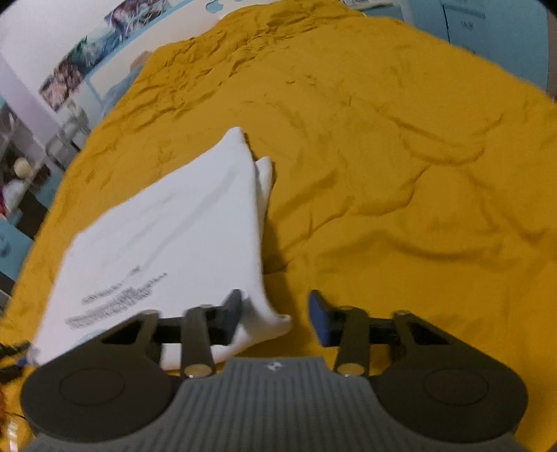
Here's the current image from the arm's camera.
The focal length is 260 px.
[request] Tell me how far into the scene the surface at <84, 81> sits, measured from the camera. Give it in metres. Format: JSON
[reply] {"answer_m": 1.29}
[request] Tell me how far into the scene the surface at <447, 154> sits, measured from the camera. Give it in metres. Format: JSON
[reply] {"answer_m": 0.20}
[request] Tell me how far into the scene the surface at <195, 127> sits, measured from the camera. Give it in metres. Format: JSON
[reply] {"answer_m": 0.49}
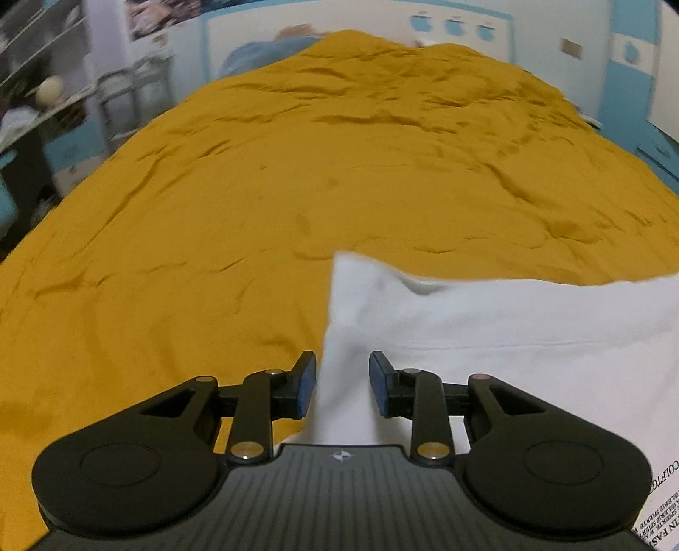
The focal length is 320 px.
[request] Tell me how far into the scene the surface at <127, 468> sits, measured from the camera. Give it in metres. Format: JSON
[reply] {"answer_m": 0.05}
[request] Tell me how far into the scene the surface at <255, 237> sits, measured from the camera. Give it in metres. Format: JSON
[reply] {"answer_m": 0.30}
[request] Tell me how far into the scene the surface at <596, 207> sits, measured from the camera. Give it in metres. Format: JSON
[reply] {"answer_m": 0.33}
